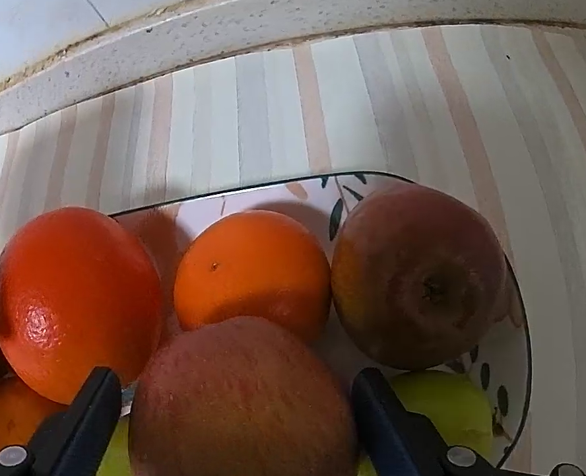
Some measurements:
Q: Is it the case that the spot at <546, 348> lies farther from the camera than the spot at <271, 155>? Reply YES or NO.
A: NO
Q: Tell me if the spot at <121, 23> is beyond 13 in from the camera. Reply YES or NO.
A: NO
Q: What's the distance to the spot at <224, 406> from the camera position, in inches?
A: 3.1 in
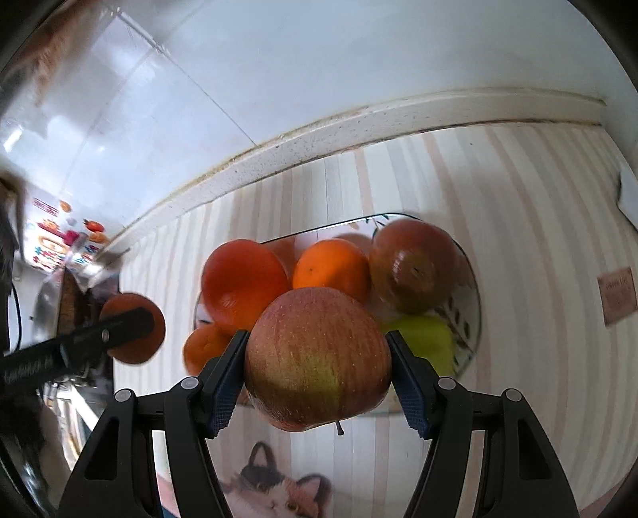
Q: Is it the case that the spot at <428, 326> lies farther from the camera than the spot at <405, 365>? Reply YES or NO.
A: YES
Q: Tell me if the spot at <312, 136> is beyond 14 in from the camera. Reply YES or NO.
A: NO
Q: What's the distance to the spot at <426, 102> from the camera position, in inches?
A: 8.0 in
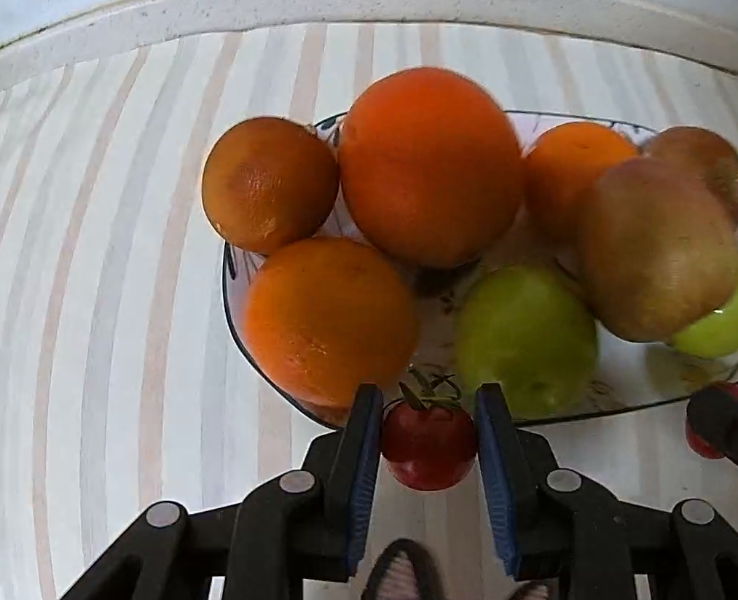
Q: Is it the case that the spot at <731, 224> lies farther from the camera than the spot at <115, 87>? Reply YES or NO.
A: NO
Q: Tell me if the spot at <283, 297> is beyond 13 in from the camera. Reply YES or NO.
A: NO
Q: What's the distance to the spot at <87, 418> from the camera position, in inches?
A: 7.8 in
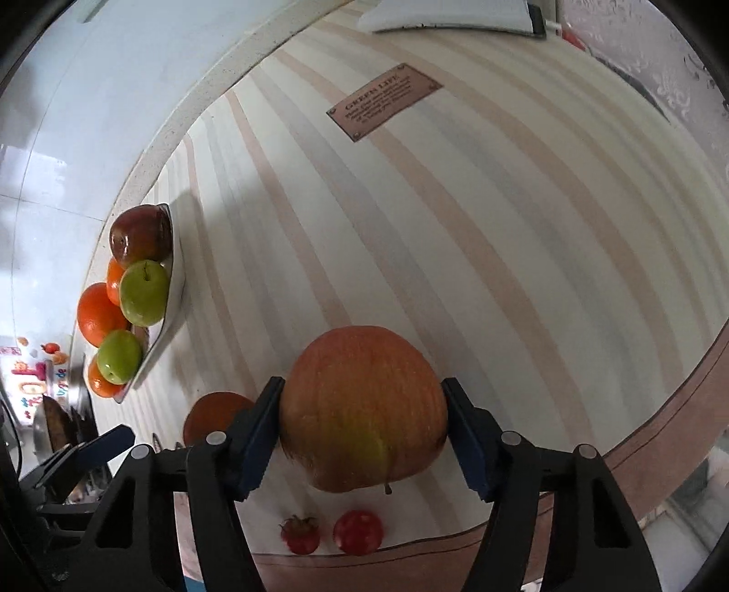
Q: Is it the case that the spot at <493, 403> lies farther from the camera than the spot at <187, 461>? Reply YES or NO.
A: YES
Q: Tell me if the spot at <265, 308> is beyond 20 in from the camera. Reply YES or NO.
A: NO
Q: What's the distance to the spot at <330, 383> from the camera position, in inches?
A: 3.6 in
